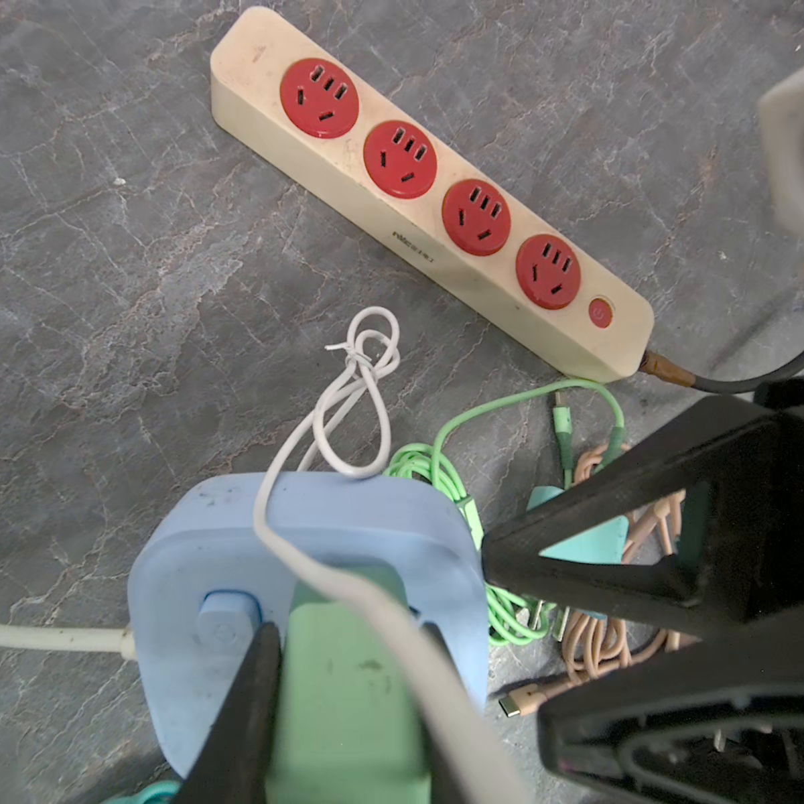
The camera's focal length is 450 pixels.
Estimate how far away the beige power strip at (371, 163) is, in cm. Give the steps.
Actual size ≈ 24.6 cm
Edges: (217, 45), (637, 367)
Size in the image = sqrt((637 - 217)^2 + (367 - 45)^2) = 529 px
Distance = focal length * actual size / size in the image = 450 * 24.6 / 529 = 20.9 cm
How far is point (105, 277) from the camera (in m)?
0.199
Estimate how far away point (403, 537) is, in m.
0.111
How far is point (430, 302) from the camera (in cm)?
23.8
